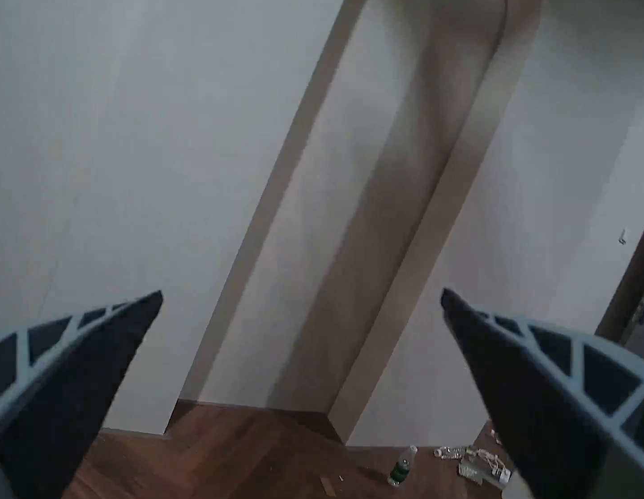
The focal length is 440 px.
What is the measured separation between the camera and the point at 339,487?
5.557ft

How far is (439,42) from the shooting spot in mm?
1599

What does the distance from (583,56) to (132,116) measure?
179.3 centimetres

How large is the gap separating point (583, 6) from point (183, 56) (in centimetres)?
162.1

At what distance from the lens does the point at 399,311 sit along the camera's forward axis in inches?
73.07

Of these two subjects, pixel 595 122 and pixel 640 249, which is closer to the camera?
pixel 595 122

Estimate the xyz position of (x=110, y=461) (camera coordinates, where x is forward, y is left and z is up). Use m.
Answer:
(1.315, 0.644, -0.670)

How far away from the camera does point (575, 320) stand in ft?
8.965

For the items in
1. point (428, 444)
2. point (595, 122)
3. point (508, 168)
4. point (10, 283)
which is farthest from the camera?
point (428, 444)

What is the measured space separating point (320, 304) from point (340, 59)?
97.8cm

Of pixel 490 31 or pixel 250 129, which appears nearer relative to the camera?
pixel 250 129

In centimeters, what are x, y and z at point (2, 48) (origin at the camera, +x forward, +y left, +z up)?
(103.7, 90.6, 54.7)

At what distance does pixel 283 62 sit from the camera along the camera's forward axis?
1.200 metres

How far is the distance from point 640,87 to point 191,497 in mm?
2561

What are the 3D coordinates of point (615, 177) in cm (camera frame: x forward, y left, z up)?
(239.3, -170.3, 38.0)

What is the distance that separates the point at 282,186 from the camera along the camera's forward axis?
5.140 ft

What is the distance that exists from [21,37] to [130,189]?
21.39 inches

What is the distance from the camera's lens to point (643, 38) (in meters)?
1.822

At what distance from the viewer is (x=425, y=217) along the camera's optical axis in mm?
1846

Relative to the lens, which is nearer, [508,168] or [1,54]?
[1,54]

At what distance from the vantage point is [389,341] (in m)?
1.864

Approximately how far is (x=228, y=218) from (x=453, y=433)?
1.678m

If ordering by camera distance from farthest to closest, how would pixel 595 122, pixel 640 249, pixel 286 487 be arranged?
pixel 640 249 > pixel 595 122 > pixel 286 487
